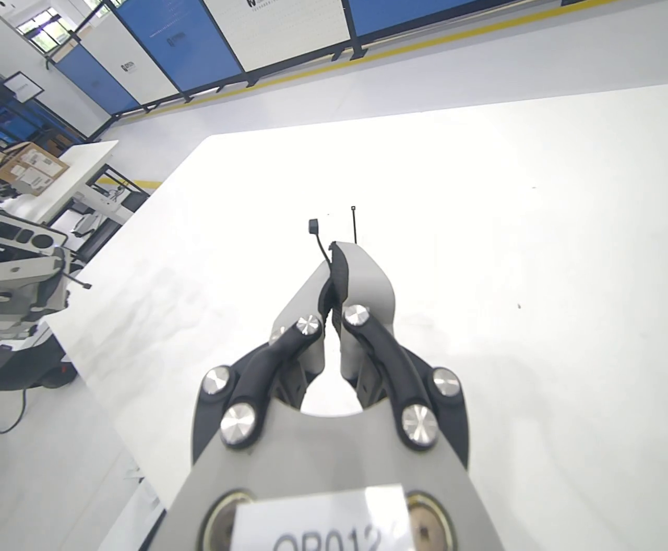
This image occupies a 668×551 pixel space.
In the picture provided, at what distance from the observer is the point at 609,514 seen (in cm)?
12.7

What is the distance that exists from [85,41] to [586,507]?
485.6 centimetres

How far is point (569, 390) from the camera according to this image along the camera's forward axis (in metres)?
0.16

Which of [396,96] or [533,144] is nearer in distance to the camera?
[533,144]

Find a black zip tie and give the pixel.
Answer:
[315,232]

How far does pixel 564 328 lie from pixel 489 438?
9.9 centimetres

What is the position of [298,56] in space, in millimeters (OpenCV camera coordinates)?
(-371, -1932, 2192)

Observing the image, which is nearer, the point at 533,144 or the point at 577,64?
the point at 533,144

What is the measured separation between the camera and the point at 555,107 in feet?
0.93

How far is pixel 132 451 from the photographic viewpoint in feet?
0.84

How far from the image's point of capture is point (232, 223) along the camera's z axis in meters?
0.41

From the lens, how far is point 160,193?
588 millimetres

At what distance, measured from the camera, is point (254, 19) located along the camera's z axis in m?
2.04

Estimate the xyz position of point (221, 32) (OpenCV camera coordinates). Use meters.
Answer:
(-1.111, -2.183, 2.203)

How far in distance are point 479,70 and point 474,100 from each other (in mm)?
273

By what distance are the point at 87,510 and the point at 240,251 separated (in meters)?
1.52

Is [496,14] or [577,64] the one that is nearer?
[577,64]

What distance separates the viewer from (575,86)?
105.5 centimetres
